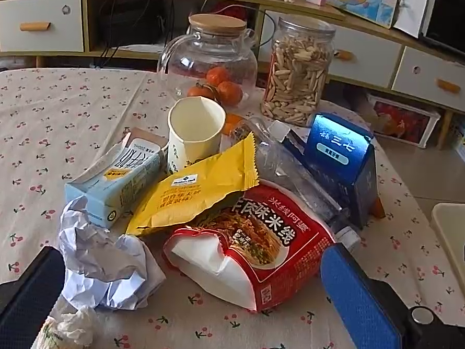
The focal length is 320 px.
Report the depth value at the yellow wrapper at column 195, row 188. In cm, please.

25.7 centimetres.

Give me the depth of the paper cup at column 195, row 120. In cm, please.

30.4 centimetres.

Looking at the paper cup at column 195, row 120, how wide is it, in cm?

4.5 centimetres.

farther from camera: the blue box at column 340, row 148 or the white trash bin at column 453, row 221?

The white trash bin.

